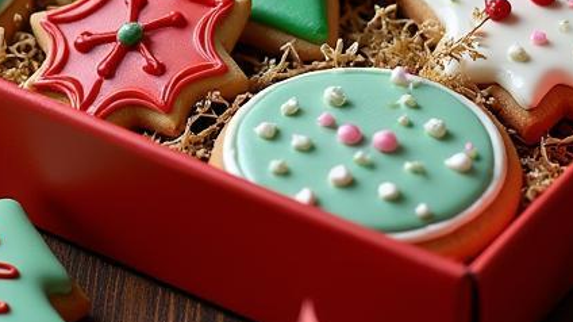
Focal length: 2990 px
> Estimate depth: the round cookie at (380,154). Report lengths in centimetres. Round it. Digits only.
71
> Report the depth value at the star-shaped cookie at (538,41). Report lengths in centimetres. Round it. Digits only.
74
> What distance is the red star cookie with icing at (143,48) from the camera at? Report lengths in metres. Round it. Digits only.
0.74
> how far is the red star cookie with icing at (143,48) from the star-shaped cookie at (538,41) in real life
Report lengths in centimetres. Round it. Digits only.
10
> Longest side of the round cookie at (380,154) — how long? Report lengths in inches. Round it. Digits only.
3
